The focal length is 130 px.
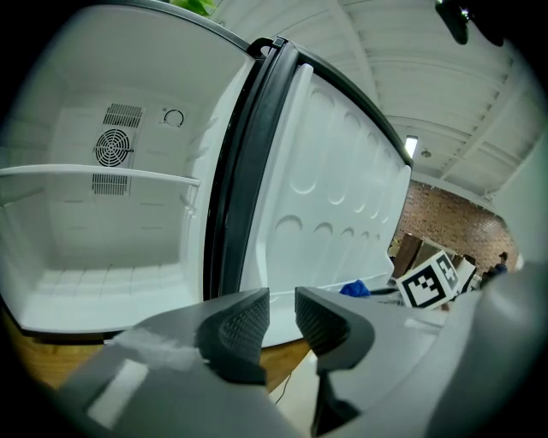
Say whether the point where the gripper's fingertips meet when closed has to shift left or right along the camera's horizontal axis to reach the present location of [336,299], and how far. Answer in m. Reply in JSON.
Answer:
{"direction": "right", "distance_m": 0.031}

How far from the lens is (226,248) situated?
13.9cm

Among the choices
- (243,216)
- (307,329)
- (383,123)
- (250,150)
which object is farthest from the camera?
(383,123)

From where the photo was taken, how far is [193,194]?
0.160 metres

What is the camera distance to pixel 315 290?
96 millimetres

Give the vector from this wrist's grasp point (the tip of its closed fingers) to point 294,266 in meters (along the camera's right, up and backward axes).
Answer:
(0.014, -0.011, -0.073)

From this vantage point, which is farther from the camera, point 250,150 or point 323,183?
point 323,183

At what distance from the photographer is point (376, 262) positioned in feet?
0.870

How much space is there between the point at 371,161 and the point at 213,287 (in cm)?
31.0

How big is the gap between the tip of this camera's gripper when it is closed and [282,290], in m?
0.098

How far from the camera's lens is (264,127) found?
0.110m

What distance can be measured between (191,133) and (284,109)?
261 millimetres

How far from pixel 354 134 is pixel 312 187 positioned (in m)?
0.111

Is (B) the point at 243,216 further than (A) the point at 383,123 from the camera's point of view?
No

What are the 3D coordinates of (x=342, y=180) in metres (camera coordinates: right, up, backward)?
(0.088, 0.060, -0.166)

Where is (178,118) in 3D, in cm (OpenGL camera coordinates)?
(-23.3, 24.2, -20.4)

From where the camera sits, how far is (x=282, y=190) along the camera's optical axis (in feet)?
0.469

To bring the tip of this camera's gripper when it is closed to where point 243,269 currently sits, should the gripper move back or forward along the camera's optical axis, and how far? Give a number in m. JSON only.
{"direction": "forward", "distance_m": 0.046}

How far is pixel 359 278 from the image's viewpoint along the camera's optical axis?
258mm

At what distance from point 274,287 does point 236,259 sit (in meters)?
0.078

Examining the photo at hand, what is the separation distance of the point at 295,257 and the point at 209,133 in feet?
0.680

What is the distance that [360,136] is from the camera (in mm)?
155

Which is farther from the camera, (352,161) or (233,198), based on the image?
(352,161)

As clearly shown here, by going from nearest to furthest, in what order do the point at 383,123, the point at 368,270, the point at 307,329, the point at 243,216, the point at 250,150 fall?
1. the point at 307,329
2. the point at 250,150
3. the point at 243,216
4. the point at 383,123
5. the point at 368,270

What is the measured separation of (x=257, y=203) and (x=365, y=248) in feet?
0.759

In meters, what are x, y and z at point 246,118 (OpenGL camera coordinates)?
(-0.033, 0.105, -0.107)

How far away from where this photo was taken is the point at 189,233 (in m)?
0.174
